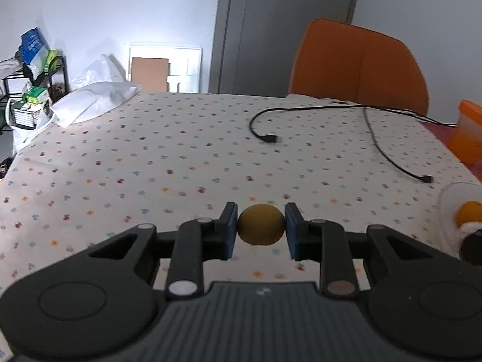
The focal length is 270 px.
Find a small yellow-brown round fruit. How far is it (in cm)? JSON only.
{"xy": [260, 224], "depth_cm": 13.1}
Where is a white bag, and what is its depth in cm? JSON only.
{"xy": [92, 102], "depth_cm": 33.9}
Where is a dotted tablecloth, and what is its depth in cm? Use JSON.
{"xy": [179, 157], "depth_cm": 31.5}
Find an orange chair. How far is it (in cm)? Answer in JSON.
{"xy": [357, 73], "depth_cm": 76.5}
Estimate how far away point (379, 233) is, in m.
0.090
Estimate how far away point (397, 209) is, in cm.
29.4
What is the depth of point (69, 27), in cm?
126.9
